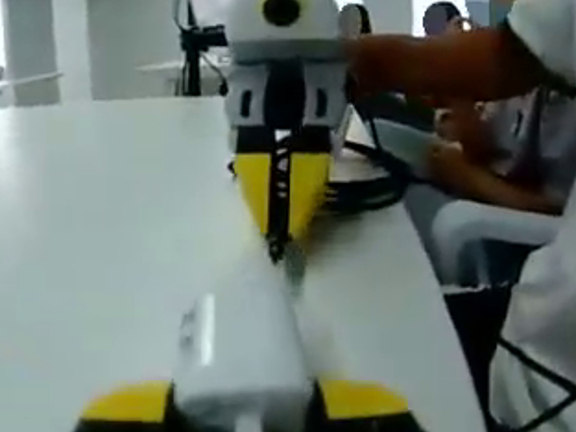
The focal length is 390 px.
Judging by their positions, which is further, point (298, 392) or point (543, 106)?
point (543, 106)

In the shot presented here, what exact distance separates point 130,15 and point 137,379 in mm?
5377

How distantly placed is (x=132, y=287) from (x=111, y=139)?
339mm

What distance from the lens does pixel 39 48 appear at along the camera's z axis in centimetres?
338.4

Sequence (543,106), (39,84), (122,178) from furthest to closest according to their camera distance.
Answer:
1. (39,84)
2. (543,106)
3. (122,178)

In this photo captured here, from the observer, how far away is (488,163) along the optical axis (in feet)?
2.444

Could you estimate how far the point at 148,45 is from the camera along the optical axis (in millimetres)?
4484

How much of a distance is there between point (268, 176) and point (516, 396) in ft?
0.876

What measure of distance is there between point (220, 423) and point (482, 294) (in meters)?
0.384

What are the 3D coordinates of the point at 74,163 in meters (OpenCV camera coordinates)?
(-0.222, -0.055, 0.361)

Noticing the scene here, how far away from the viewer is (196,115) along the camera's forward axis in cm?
59.2

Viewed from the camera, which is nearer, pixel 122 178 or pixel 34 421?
pixel 34 421

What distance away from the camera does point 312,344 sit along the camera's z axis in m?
0.151

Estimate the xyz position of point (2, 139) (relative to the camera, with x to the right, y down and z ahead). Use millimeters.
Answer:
(-445, -119, 482)

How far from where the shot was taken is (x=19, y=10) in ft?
10.437

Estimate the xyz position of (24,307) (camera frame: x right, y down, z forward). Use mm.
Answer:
(-127, 47, 154)

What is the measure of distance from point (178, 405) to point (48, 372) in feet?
0.241

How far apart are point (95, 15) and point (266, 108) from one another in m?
5.531

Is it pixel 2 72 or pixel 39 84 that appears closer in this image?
pixel 39 84

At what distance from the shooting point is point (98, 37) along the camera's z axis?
4.452 meters

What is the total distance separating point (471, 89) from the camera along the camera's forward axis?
36.2 centimetres

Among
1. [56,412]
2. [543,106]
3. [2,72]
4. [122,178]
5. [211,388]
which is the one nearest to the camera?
[211,388]

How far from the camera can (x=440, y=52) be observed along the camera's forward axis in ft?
1.140
